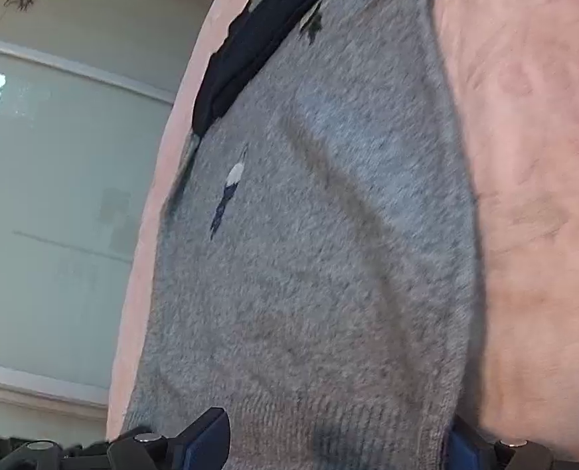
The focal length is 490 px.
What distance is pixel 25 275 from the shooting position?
0.925 metres

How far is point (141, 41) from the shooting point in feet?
4.252

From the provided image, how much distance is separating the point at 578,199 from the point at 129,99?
1215mm

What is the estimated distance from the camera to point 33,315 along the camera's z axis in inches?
35.61

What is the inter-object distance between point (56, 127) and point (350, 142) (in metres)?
1.030

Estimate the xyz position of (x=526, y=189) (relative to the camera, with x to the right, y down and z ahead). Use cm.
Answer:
(7.1, -1.5, 13.7)

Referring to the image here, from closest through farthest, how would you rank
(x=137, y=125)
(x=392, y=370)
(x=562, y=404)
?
1. (x=562, y=404)
2. (x=392, y=370)
3. (x=137, y=125)

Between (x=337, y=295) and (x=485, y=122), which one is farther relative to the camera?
(x=337, y=295)

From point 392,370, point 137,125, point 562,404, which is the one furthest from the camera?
point 137,125

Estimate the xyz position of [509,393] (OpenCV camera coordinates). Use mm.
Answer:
(60, 42, 121)

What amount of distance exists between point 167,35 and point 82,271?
75.4cm

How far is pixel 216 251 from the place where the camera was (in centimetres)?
35.7

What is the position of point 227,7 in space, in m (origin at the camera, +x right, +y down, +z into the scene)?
(-0.116, -0.412, 0.827)

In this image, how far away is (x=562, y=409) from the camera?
0.105 meters

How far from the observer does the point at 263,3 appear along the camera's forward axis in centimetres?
48.0

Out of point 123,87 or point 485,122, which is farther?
point 123,87

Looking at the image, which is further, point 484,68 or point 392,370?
point 484,68

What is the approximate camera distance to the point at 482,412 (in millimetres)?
124

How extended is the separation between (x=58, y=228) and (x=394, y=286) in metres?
0.985

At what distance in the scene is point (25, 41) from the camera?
1118 mm

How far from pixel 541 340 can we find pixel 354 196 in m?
0.106

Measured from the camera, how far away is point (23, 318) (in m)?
0.892

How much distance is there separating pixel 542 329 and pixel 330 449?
0.286ft
